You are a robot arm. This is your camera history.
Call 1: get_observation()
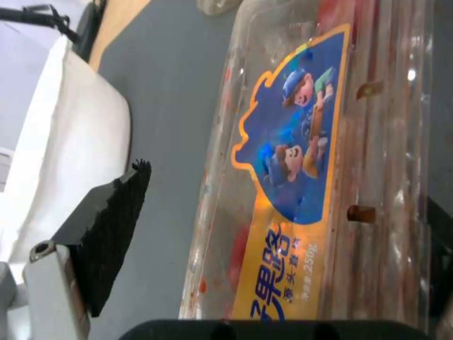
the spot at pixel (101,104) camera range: 27.6 cm
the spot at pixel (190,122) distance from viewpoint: 22.4 cm
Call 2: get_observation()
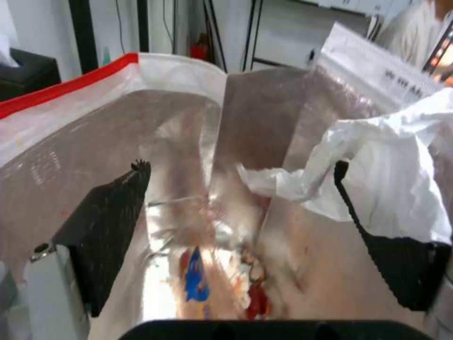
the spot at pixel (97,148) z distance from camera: 21.7 cm
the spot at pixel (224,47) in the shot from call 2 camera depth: 273.1 cm
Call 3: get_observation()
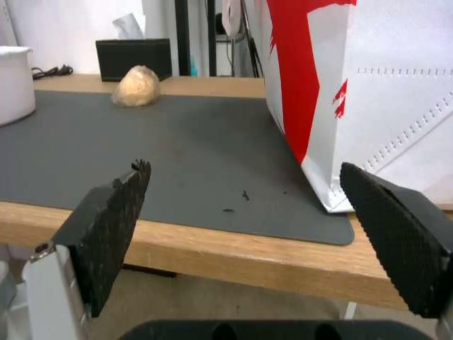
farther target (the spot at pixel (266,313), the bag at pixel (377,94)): the spot at pixel (266,313)
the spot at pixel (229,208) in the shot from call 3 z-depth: 24.6 cm
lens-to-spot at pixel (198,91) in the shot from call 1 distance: 22.5 cm
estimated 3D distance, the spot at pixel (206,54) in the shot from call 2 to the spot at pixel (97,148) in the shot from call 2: 250.7 cm
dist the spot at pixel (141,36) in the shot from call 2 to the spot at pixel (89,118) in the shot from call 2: 122.5 cm
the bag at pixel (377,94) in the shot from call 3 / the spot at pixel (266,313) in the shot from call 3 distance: 103.2 cm
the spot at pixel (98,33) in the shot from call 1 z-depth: 53.1 cm
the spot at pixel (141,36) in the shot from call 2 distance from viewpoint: 125.6 cm
